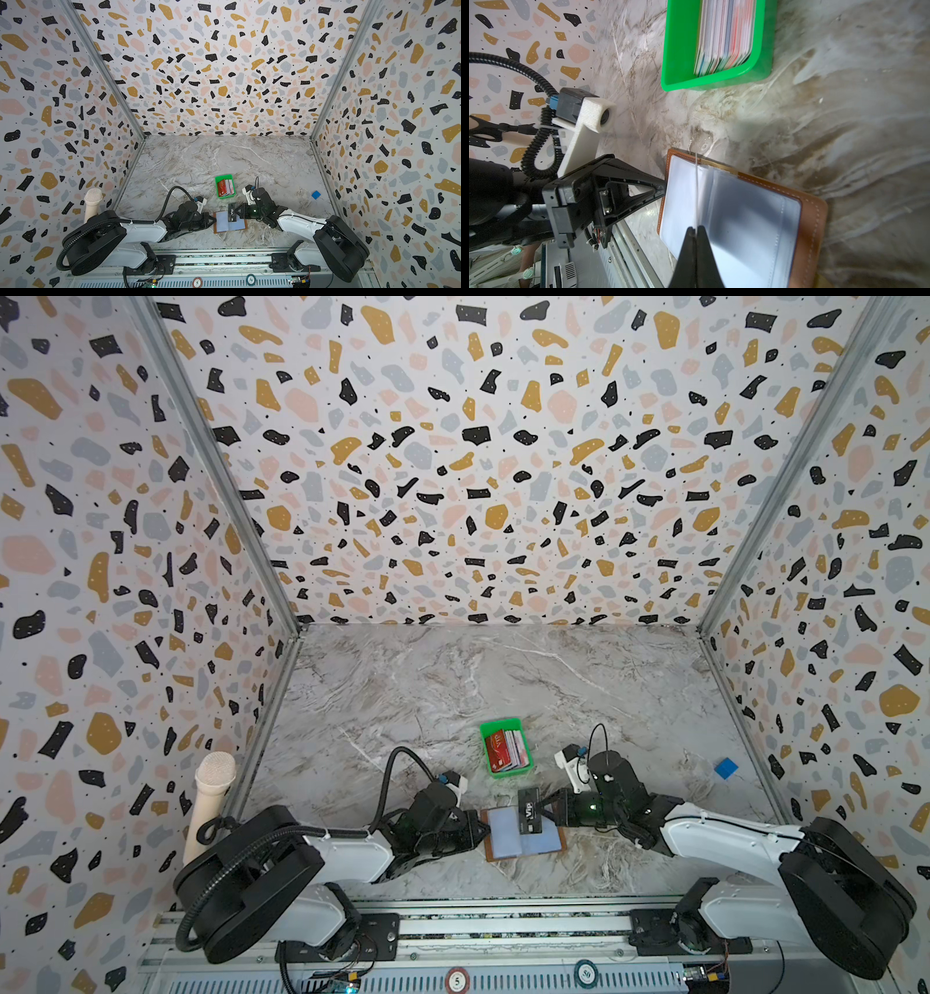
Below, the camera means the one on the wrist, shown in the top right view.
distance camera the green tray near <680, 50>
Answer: 15.7 cm from the camera.
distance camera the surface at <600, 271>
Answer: 36.8 cm from the camera.
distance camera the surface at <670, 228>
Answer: 18.4 cm from the camera.
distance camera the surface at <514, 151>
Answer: 50.6 cm from the camera.
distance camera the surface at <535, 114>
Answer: 51.7 cm from the camera.
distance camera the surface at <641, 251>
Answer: 25.4 cm from the camera.
